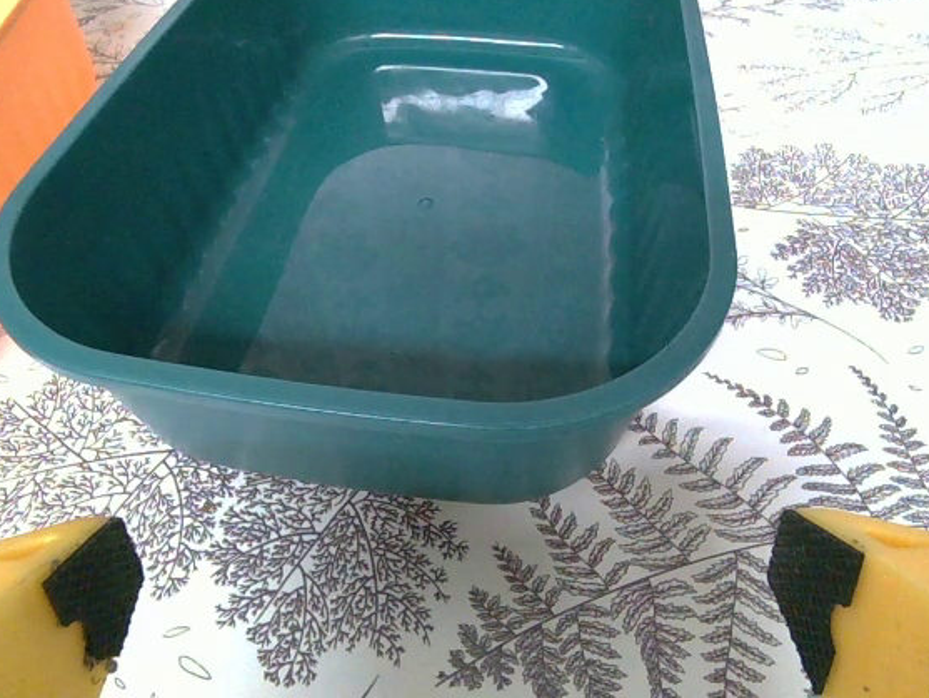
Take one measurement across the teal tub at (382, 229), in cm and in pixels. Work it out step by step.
True size ~ 16.4 cm
Edges: (10, 199), (726, 199)
Size in pixels = 726 - 10 = 716 px
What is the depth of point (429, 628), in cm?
15.0
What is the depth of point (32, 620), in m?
0.070
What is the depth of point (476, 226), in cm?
23.0
